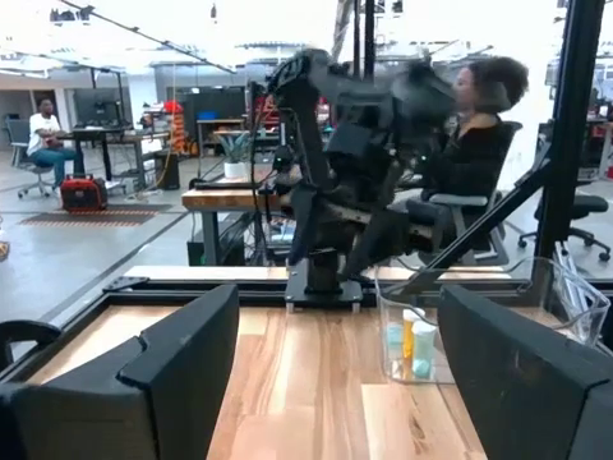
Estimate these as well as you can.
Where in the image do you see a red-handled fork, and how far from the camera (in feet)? no red-handled fork in view
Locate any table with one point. x=332, y=371
